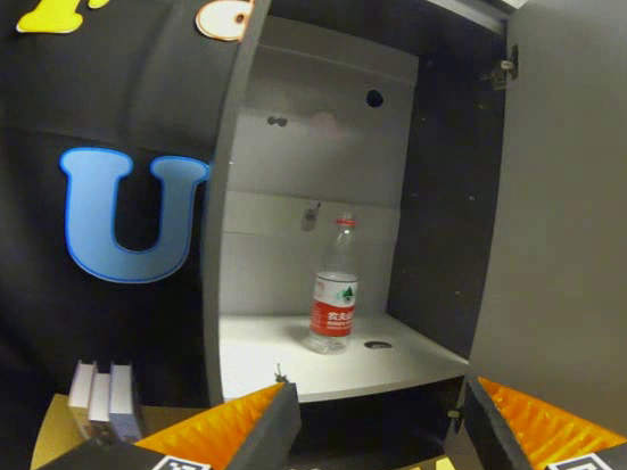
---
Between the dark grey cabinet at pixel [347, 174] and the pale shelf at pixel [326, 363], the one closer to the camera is the pale shelf.
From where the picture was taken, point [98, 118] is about 62.8 cm away.
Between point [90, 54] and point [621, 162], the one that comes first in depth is point [621, 162].
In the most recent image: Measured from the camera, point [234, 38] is 73.4 cm away.
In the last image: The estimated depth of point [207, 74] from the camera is 71.7 cm.
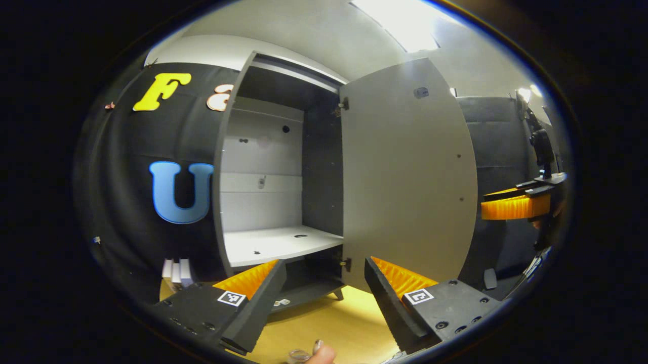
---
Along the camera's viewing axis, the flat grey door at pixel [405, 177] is 34.1 cm out.
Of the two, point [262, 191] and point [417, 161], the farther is point [262, 191].
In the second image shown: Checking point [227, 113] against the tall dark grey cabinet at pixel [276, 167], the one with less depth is point [227, 113].
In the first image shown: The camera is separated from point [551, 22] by 32.4 cm.
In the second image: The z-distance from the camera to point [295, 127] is 70.5 cm.
